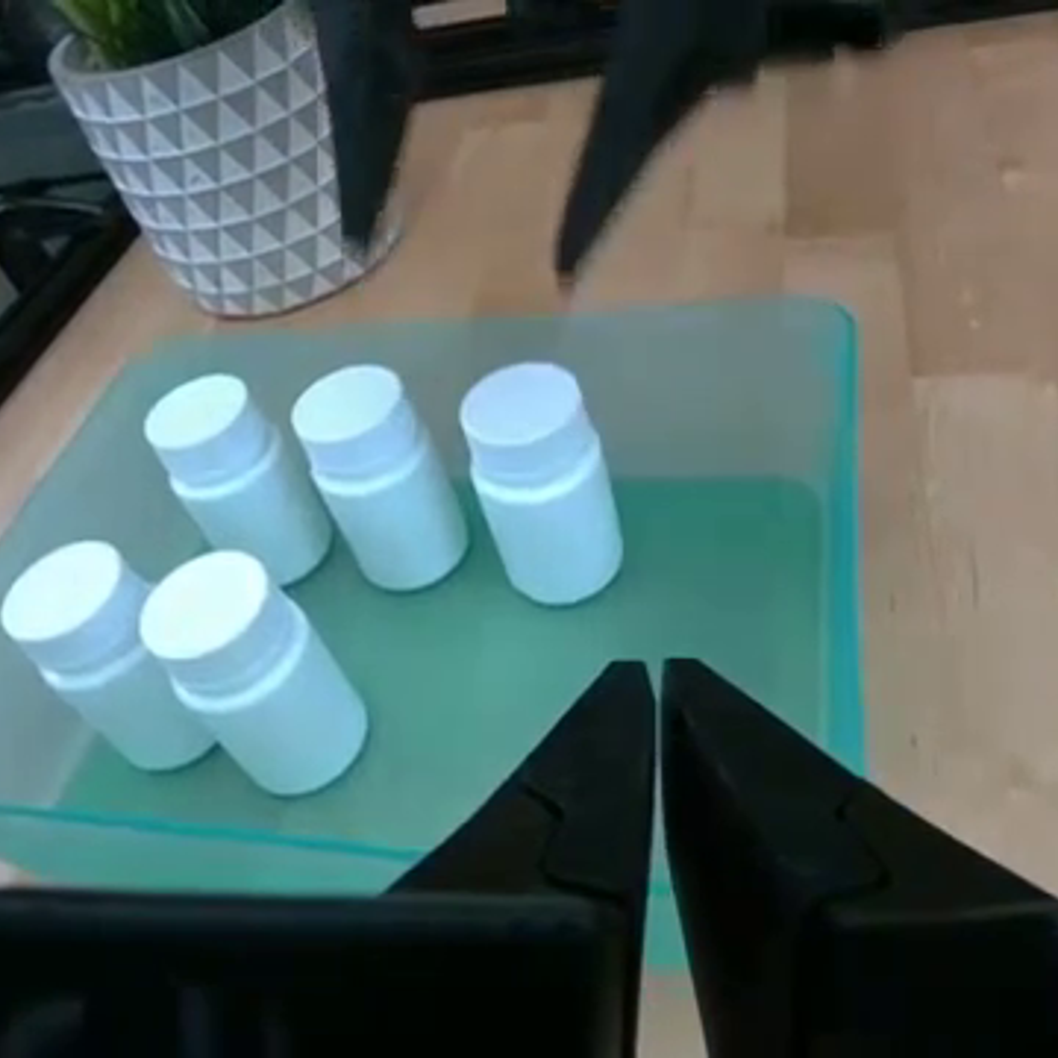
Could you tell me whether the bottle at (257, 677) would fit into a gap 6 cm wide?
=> Yes.
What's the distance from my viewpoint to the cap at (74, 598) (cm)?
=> Close to 25.8 cm.
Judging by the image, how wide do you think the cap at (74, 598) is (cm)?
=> It measures about 3.4 cm.
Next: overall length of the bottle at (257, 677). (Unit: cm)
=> Roughly 7.6 cm at its longest.
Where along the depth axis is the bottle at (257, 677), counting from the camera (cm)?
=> Approximately 24.7 cm.
